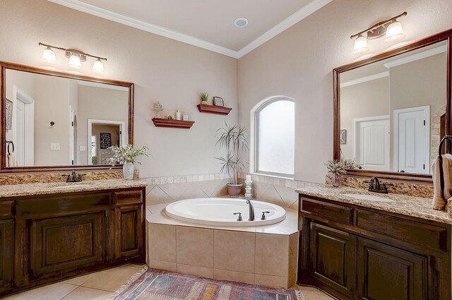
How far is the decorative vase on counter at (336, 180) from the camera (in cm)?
234.6
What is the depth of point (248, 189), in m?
3.443
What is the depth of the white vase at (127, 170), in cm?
279.1
